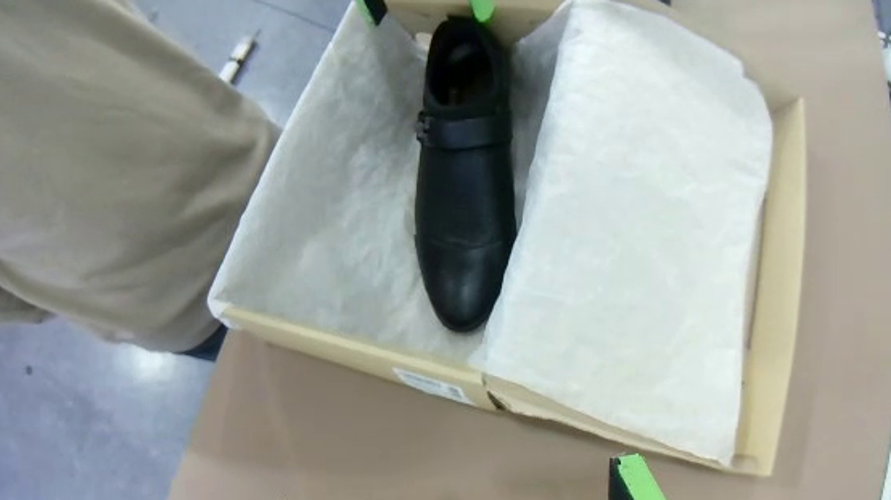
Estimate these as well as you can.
When the shoe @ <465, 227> is moved to the tissue-lined box @ <280, 270>, does it go right or left in the photo? -> Left.
Looking at the gripper camera image, is the shoe narrower than 30 millimetres? Return a boolean. -> False
